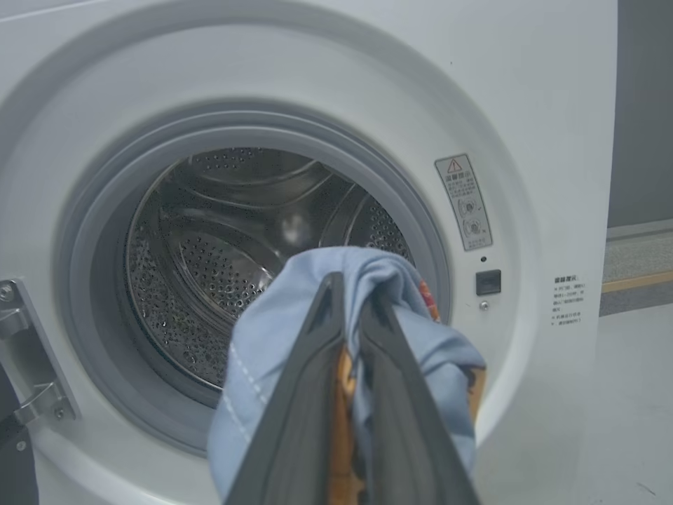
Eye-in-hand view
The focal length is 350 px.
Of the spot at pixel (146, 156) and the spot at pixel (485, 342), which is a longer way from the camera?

The spot at pixel (485, 342)

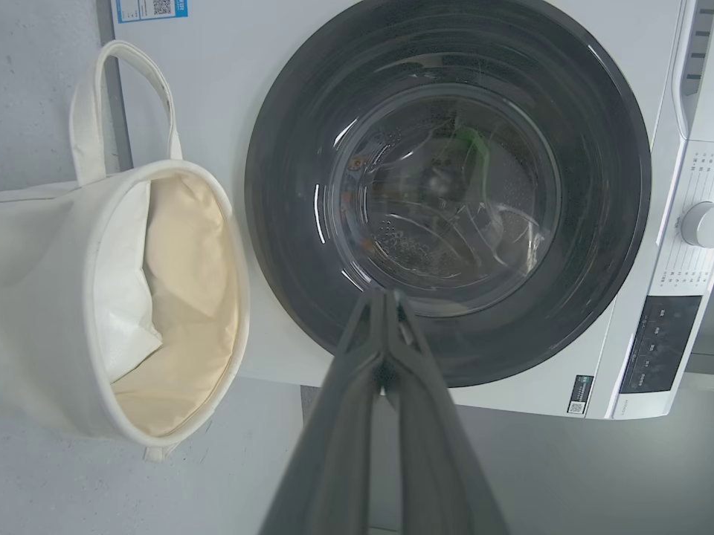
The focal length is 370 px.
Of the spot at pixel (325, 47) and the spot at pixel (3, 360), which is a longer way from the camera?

The spot at pixel (325, 47)

